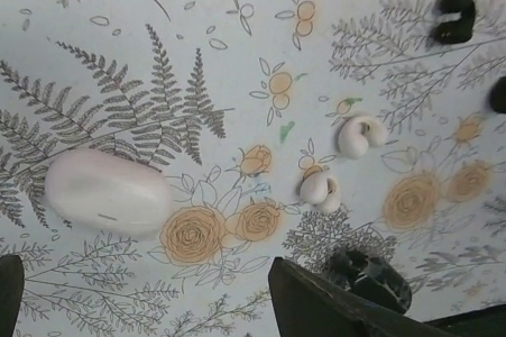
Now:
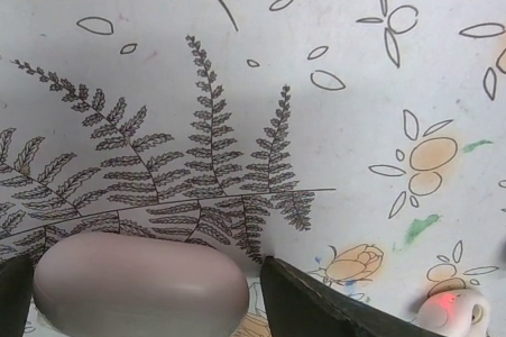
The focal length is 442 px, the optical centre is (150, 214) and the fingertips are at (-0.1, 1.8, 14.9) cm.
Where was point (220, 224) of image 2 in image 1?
[174, 137]
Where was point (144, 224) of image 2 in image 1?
[129, 141]
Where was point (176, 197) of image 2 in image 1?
[147, 120]
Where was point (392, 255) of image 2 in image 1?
[275, 152]
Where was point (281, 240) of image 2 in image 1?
[211, 146]
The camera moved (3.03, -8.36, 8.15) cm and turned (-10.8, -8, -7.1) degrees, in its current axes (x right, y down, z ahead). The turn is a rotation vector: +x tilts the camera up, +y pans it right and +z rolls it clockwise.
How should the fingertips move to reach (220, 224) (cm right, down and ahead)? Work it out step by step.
In image 1: (174, 137)
Lens distortion: small
With the camera's turn undone = (174, 137) rotated by (10.8, 8, 7.1) degrees = (255, 53)
Parallax in y = 53 - 224 = -171 px
Pixels from centre = 53 - 214 = -161 px
Depth = (focal length * move down - pixels from centre * move ahead) / parallax = (442 * (-8.36) - (-161) * 8.15) / (-171) = (-3695.12 - (-1312.15)) / (-171) = -2382.97 / (-171) = 13.9 cm
Right of the camera = (x - centre x) * depth / focal length = (220 - 150) * 13.9 / 442 = 2.2 cm
Down from the camera = (y - centre y) * depth / focal length = (224 - 214) * 13.9 / 442 = 0.3 cm
Offset = (right, down, depth) - fingertips = (2.2, 0.3, 13.9) - (-0.1, 1.8, 14.9) = (2.3, -1.5, -1.0) cm
Is that point where the fingertips would close? maybe
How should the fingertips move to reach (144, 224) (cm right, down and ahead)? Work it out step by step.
In image 1: (129, 141)
Lens distortion: small
With the camera's turn undone = (129, 141) rotated by (10.8, 8, 7.1) degrees = (206, 53)
Parallax in y = 53 - 224 = -171 px
Pixels from centre = 53 - 214 = -161 px
Depth = (focal length * move down - pixels from centre * move ahead) / parallax = (442 * (-8.36) - (-161) * 8.15) / (-171) = (-3695.12 - (-1312.15)) / (-171) = -2382.97 / (-171) = 13.9 cm
Right of the camera = (x - centre x) * depth / focal length = (144 - 150) * 13.9 / 442 = -0.2 cm
Down from the camera = (y - centre y) * depth / focal length = (224 - 214) * 13.9 / 442 = 0.3 cm
Offset = (right, down, depth) - fingertips = (-0.2, 0.3, 13.9) - (-0.1, 1.8, 14.9) = (-0.1, -1.5, -1.0) cm
Is that point where the fingertips would close? maybe
